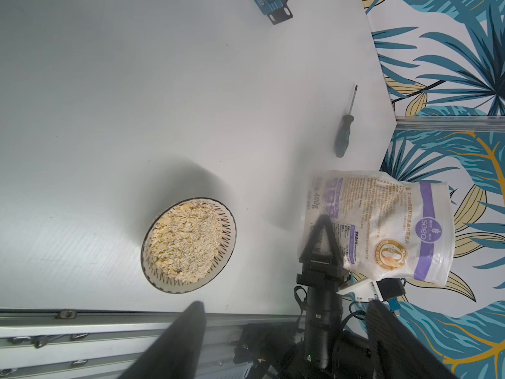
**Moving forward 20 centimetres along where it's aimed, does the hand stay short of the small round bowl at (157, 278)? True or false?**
False.

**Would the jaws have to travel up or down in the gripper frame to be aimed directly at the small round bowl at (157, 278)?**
For pointing at the small round bowl at (157, 278), the required vertical shift in the gripper's own frame is down.

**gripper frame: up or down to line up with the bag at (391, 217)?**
To aim directly at the bag at (391, 217), the end effector must shift, in its own frame, down.

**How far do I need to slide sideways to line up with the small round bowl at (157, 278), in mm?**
146 millimetres to the left to line up with the small round bowl at (157, 278).

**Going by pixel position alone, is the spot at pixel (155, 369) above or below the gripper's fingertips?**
The spot at pixel (155, 369) appears below the gripper's fingertips in the picture.

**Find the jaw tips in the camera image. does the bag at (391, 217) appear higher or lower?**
The bag at (391, 217) is higher in the camera image.

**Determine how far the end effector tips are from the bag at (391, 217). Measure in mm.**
About 242 millimetres straight-line.

